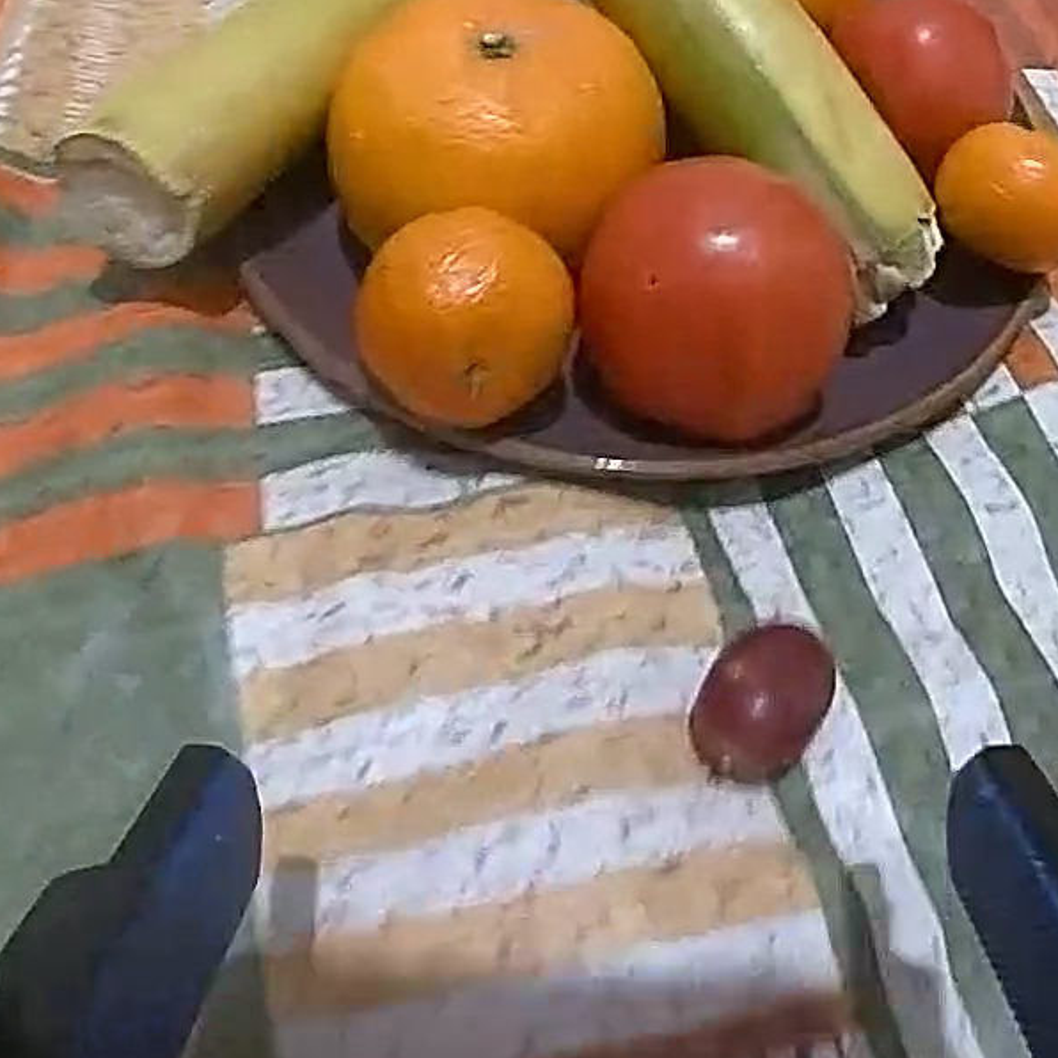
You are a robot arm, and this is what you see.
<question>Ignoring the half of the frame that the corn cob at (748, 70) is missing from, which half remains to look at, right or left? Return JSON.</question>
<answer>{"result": "right"}</answer>
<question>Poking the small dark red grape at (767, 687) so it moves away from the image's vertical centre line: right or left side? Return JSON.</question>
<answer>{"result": "left"}</answer>
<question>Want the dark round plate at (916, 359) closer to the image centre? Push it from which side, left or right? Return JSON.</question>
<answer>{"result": "right"}</answer>
